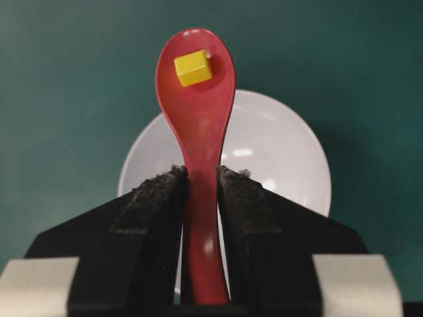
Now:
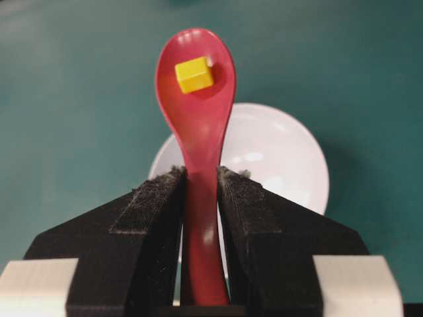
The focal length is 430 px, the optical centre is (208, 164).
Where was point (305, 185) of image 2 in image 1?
[304, 188]
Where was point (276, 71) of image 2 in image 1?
[266, 49]
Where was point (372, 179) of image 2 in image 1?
[376, 175]
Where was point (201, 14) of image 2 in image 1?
out of view
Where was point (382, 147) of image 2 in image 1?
[387, 137]
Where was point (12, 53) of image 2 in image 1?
out of view
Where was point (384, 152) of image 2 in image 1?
[390, 144]
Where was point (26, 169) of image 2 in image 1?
out of view
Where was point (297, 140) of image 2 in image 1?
[293, 135]
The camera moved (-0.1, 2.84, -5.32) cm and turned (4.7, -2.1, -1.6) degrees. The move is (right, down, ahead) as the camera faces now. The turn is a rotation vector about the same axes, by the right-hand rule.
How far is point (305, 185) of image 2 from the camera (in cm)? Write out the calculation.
Same point in image 1: (304, 188)
Lens distortion: small
Without the rotation = (304, 188) rotated by (-4.7, 2.1, 1.6) degrees = (320, 227)
Parallax in y = 227 − 185 = 42 px
Pixels from centre = 227 − 164 = 63 px
Depth = (focal length × move down − pixels from centre × move ahead) ÷ parallax = (430 × 2.84 − 63 × (-5.32)) ÷ 42 = (1221.2 − (-335.16)) ÷ 42 = 1556.36 ÷ 42 = 37.1 cm
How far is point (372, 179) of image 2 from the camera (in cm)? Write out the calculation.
Same point in image 1: (376, 175)
Lens distortion: small
Without the rotation = (376, 175) rotated by (-4.7, 2.1, 1.6) degrees = (395, 216)
Parallax in y = 216 − 179 = 37 px
Pixels from centre = 216 − 164 = 52 px
Depth = (focal length × move down − pixels from centre × move ahead) ÷ parallax = (430 × 2.84 − 52 × (-5.32)) ÷ 37 = (1221.2 − (-276.64)) ÷ 37 = 1497.84 ÷ 37 = 40.5 cm
